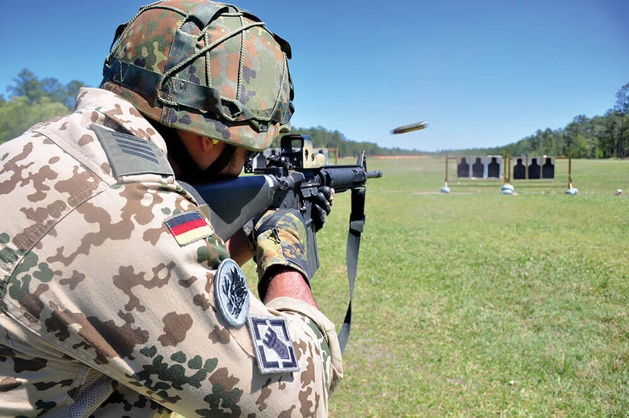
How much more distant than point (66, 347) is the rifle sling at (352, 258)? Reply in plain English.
Around 85.9 cm, I think.
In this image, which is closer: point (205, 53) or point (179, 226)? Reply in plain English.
It's point (179, 226).
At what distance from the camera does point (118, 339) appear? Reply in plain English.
About 55.1 cm from the camera.
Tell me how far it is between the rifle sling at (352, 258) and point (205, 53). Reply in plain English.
roughly 79.7 cm
